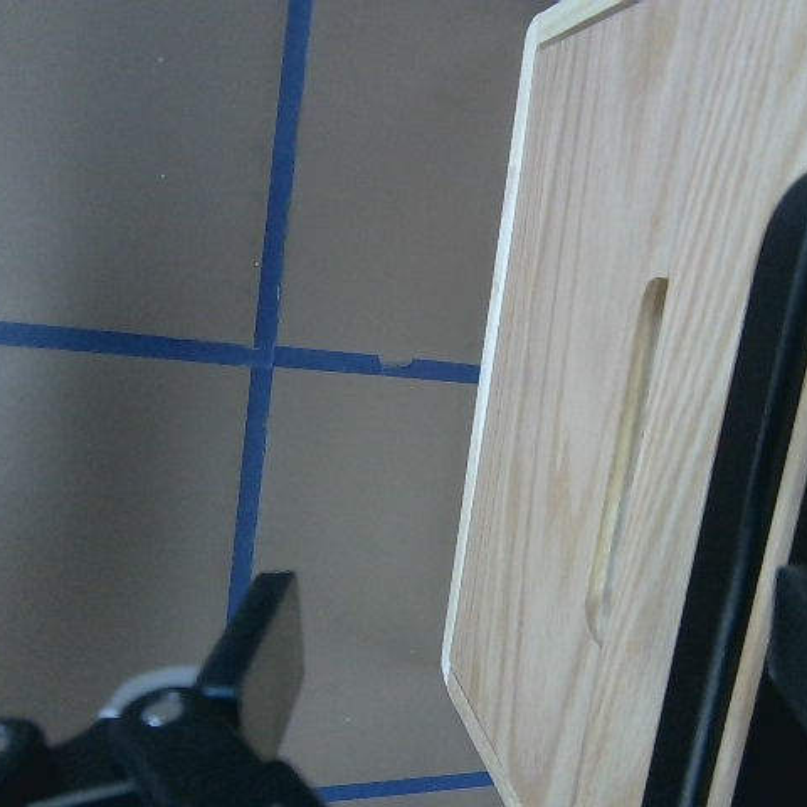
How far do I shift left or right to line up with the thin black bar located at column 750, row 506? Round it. right 4 cm
